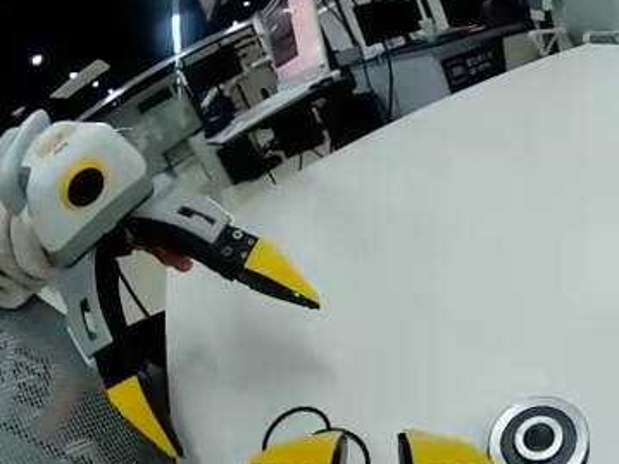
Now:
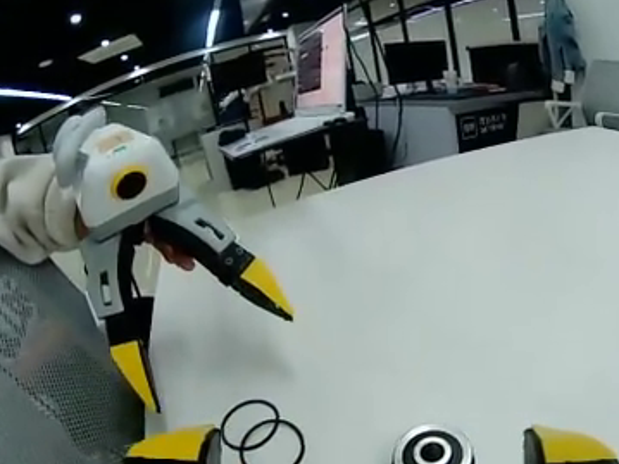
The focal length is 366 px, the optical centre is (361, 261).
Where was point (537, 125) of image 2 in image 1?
[524, 56]
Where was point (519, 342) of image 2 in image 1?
[592, 278]
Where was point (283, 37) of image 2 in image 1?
[250, 25]
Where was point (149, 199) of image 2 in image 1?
[114, 198]
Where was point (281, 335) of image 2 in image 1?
[311, 327]
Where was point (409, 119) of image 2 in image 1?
[396, 74]
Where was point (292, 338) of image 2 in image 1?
[323, 328]
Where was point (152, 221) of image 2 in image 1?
[130, 224]
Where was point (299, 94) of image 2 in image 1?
[277, 69]
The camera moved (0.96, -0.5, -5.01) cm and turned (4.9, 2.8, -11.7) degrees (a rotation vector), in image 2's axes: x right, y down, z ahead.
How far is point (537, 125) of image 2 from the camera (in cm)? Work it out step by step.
In image 1: (524, 56)
Lens distortion: too large to triangulate
Depth by eye ≈ 214.9 cm
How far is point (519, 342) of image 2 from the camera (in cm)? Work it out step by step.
In image 1: (592, 278)
Lens distortion: too large to triangulate
Depth by eye ≈ 24.7 cm
